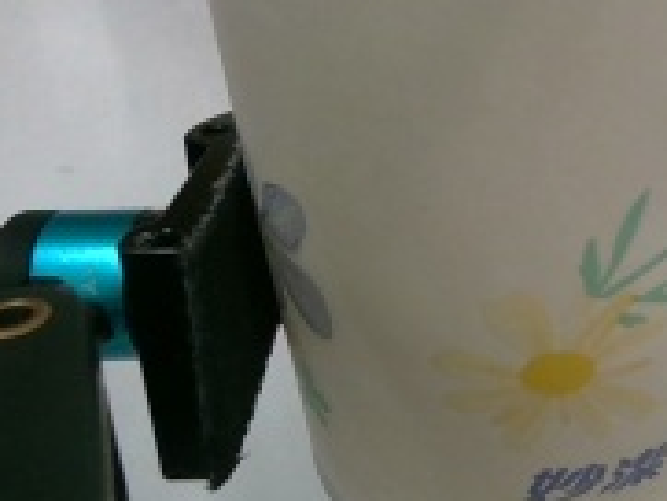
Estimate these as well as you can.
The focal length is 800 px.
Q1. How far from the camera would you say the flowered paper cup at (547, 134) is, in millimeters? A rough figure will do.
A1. It's about 59 mm away.

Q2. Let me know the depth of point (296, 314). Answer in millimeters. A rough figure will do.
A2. Roughly 90 mm from the viewpoint.

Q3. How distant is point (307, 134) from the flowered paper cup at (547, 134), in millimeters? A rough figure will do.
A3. It comes to 21 mm.

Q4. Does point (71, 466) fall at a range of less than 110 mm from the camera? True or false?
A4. True.

